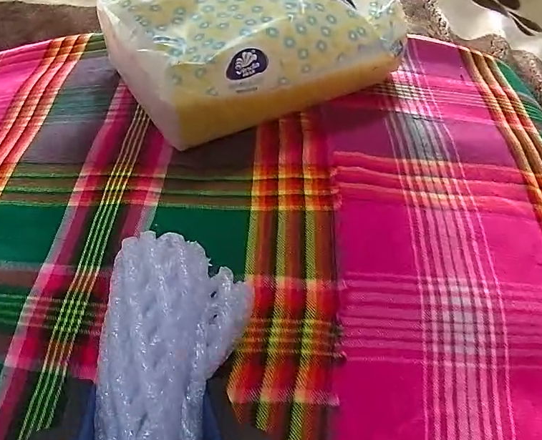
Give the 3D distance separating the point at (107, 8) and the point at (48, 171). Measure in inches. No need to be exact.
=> 3 inches.
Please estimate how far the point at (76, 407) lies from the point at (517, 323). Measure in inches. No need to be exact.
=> 6 inches.
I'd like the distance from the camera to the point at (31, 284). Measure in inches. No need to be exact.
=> 6 inches.
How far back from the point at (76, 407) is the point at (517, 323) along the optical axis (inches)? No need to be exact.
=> 2 inches.
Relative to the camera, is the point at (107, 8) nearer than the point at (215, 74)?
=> No.
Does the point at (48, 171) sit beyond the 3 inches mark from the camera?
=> Yes.
